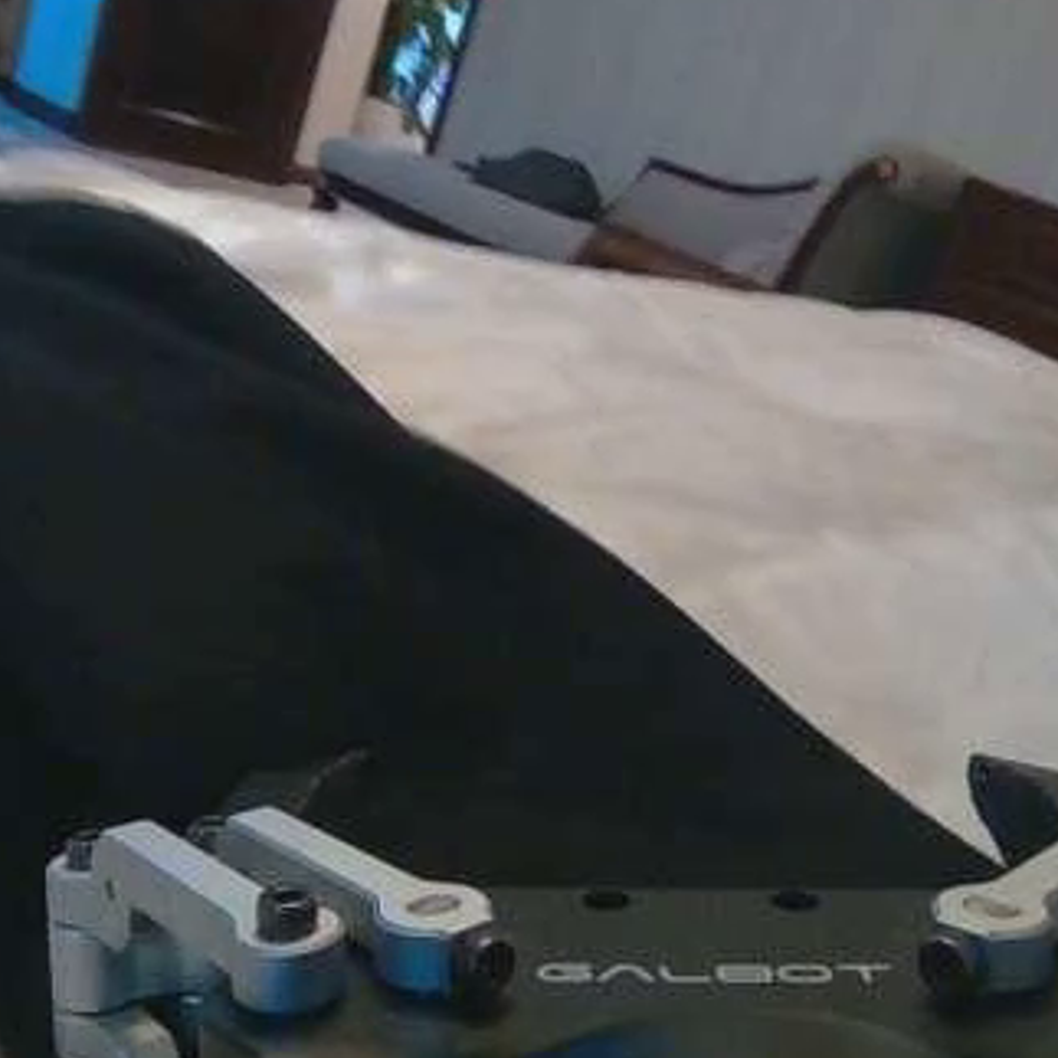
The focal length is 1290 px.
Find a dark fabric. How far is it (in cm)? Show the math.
Pixel: (538, 178)
Edges: (483, 157), (600, 198)
Size in pixels = √((600 - 483)² + (198 - 157)²) = 124 px
Actual size ≈ 40.6 cm
Distance = focal length × actual size / size in pixels = 1290 × 40.6 / 124 = 422.4 cm
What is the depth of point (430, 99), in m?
5.387
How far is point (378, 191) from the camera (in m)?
3.815
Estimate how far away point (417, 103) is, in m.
5.601
